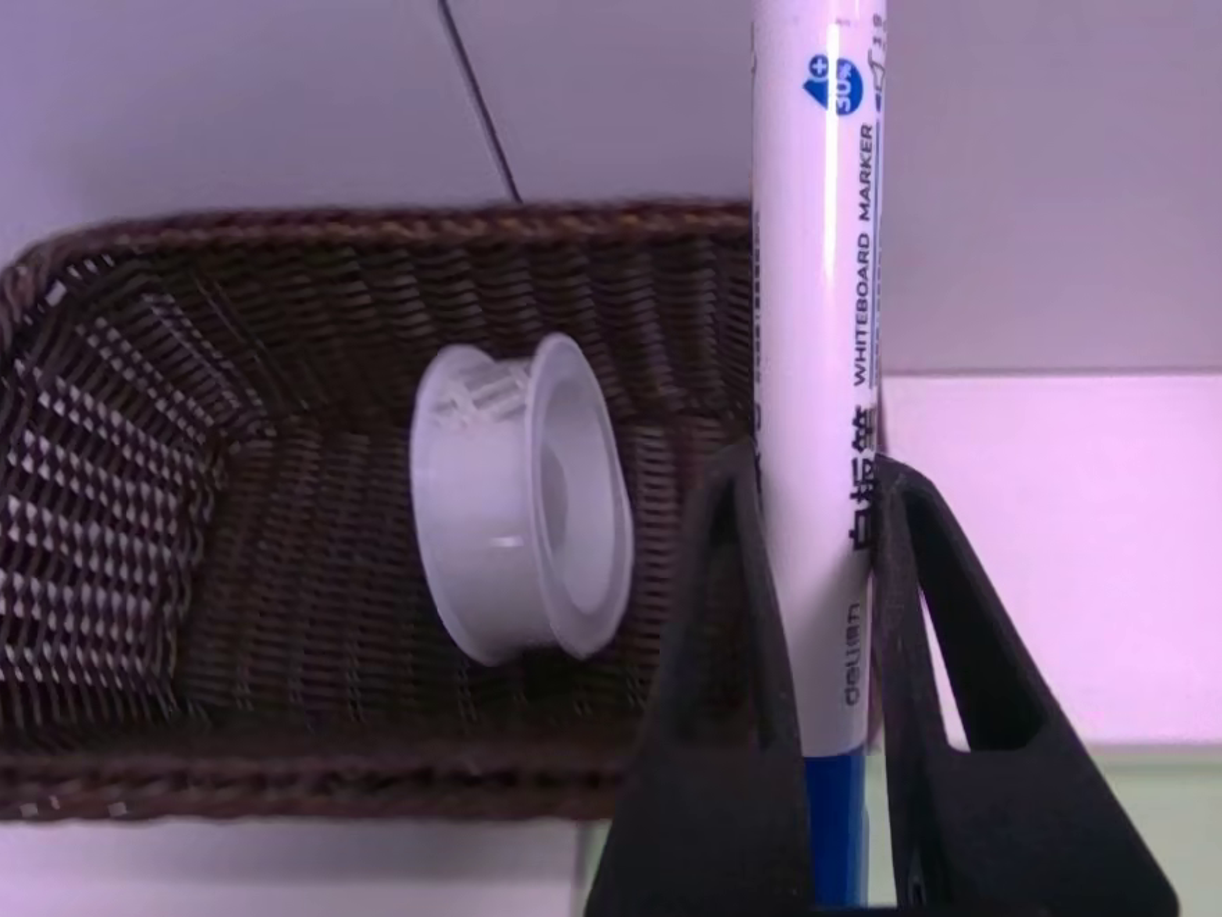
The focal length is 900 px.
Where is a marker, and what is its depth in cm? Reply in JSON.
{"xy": [832, 481], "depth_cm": 11.4}
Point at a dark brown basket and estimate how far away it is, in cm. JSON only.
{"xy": [158, 650], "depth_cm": 33.4}
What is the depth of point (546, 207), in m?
0.310
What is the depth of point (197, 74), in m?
0.272
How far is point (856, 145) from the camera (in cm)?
10.5
